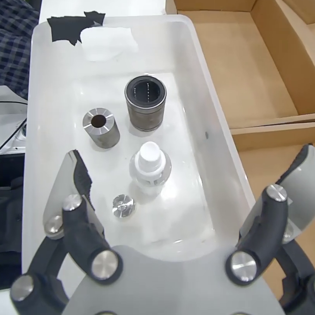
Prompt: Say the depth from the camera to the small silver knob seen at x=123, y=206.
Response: It's about 0.21 metres away.

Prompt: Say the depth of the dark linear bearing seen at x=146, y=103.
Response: It's about 0.22 metres away.

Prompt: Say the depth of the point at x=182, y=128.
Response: It's about 0.29 metres away.

